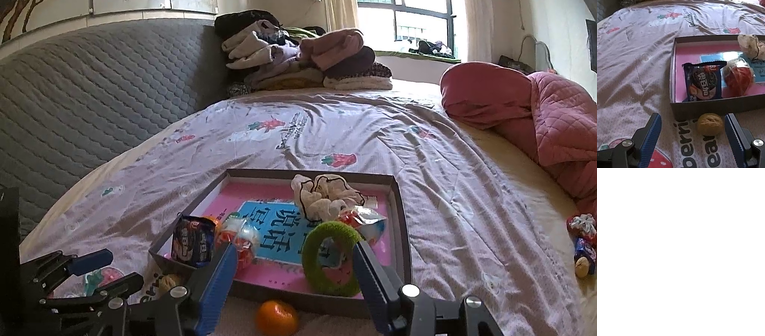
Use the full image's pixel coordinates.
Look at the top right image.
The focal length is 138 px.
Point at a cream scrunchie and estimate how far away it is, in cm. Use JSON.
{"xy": [752, 45], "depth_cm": 27.1}
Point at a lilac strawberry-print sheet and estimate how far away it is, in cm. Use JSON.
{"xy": [607, 72], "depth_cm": 28.2}
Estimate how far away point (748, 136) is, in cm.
8.2
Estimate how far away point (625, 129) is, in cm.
18.0
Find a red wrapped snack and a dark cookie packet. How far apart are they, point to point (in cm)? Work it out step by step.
Red wrapped snack: at (737, 79), depth ≈ 19.9 cm
Dark cookie packet: at (703, 82), depth ≈ 20.2 cm
Gap across the image ≈ 5.3 cm
Depth gap = 20.2 - 19.9 = 0.3 cm
Distance = sqrt(gap across the image^2 + depth gap^2) = sqrt(5.3^2 + 0.3^2) = 5.3 cm
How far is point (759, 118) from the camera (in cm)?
19.2
